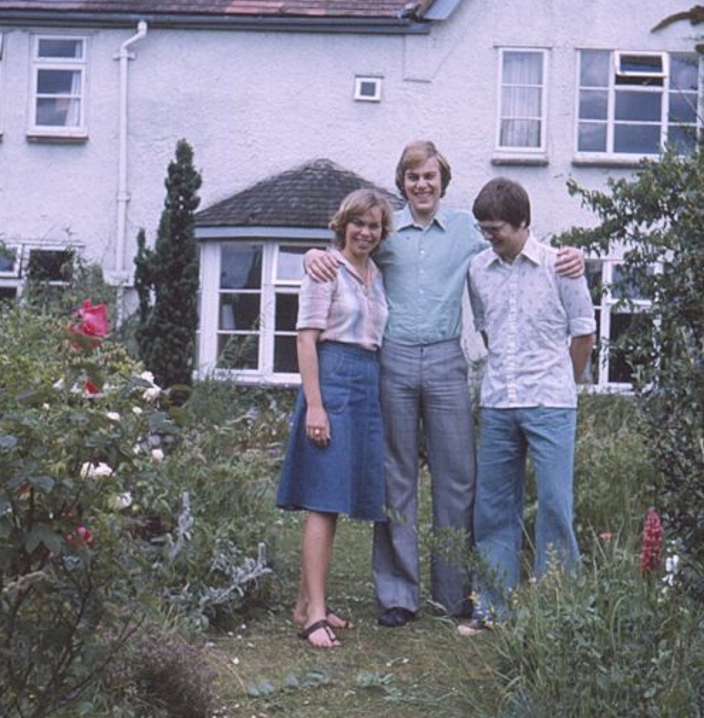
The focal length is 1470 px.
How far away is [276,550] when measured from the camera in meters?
6.88

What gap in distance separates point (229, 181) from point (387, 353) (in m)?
13.4

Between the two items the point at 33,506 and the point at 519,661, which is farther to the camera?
the point at 519,661

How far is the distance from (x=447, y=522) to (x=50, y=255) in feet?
45.5

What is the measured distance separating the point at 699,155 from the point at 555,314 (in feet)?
8.10

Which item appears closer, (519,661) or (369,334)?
(519,661)

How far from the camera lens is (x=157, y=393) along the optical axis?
3.82 m

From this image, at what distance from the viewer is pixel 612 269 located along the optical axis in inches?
753

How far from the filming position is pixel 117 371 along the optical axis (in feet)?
12.7

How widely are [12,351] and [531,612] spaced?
2.86 m

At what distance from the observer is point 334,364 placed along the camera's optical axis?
601 cm

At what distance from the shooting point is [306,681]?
17.0 feet

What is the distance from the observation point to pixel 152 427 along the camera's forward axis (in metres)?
3.41

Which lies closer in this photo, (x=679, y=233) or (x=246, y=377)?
(x=679, y=233)

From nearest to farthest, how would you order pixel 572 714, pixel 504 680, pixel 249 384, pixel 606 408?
pixel 572 714, pixel 504 680, pixel 606 408, pixel 249 384

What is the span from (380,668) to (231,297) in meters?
13.8

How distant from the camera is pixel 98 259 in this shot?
1908 cm

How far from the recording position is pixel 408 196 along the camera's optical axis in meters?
6.08

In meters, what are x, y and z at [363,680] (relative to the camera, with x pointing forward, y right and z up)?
(5.16, 0.04, -1.13)

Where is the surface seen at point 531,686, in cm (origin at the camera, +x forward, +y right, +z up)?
(421, 51, -94)

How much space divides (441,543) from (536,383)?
1.38 meters

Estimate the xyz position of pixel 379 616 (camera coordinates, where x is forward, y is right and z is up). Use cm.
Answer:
(626, 12, -110)

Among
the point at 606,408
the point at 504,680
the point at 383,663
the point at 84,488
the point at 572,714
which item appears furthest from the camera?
the point at 606,408
